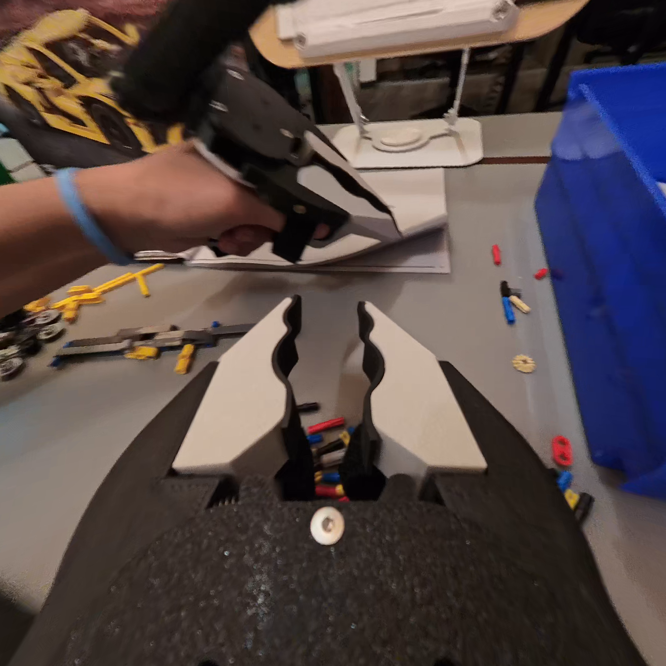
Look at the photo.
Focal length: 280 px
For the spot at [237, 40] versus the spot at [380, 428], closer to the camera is the spot at [380, 428].
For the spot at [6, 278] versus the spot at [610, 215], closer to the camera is the spot at [610, 215].
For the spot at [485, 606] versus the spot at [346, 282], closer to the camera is the spot at [485, 606].
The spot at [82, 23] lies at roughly 33cm from the camera.
